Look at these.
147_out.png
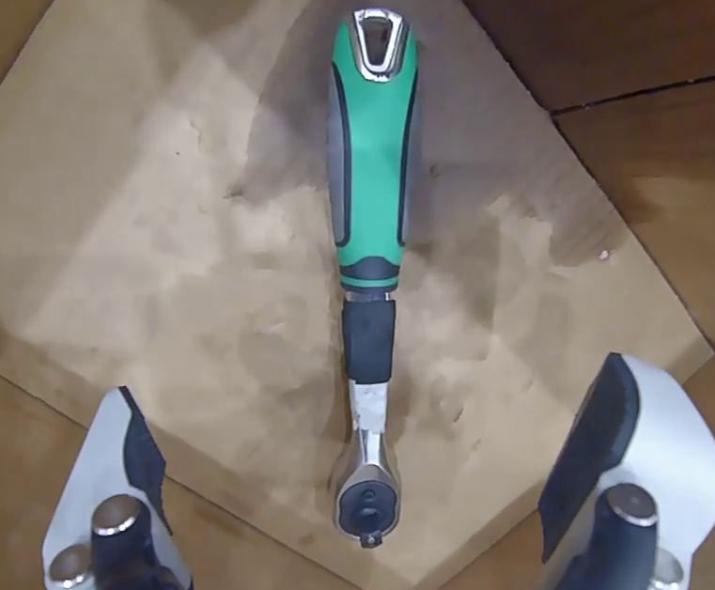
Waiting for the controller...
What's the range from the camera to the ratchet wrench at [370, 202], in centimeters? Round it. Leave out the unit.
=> 15
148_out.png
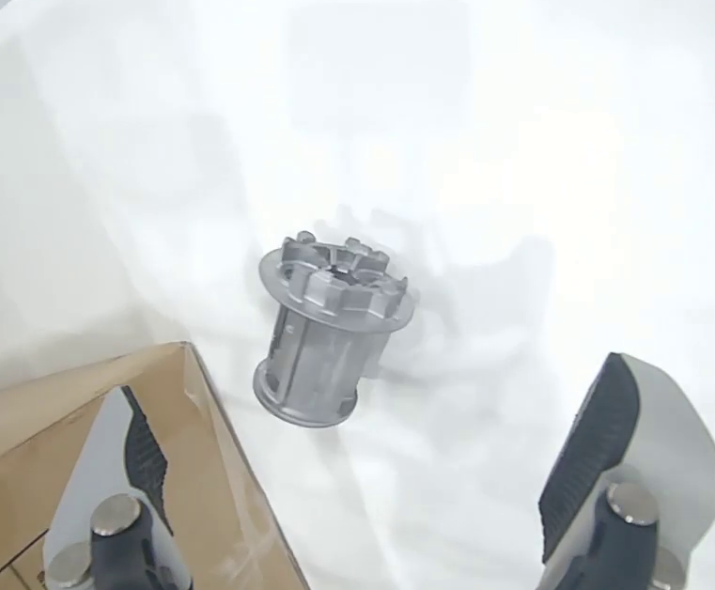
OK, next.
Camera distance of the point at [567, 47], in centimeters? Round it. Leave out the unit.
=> 15
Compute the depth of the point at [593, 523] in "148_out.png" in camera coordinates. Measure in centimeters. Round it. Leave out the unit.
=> 7
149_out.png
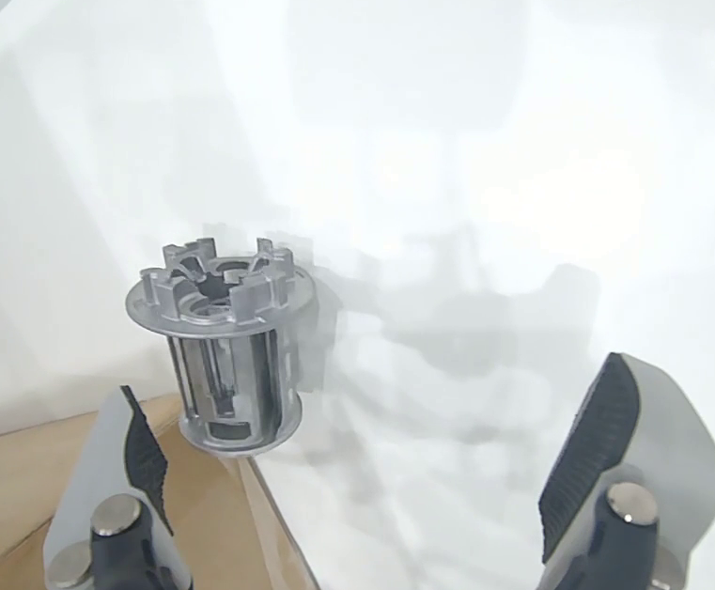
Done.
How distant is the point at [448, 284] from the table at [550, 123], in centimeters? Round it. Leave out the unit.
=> 6
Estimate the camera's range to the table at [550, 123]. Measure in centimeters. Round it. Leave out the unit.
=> 13
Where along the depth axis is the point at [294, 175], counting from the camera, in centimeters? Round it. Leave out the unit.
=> 16
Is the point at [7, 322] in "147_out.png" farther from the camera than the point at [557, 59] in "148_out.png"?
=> Yes.
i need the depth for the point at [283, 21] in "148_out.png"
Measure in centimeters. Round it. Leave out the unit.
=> 17
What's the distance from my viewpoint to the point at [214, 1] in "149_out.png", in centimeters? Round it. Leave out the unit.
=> 15
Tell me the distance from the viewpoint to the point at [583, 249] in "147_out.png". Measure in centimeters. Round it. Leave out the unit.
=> 18
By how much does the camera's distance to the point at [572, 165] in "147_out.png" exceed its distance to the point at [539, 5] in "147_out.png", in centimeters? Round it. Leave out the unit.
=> 5
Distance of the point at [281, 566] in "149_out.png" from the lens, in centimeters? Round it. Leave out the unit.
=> 21
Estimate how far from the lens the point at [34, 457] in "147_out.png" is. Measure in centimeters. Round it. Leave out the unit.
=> 17
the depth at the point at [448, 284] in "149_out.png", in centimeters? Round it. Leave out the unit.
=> 15
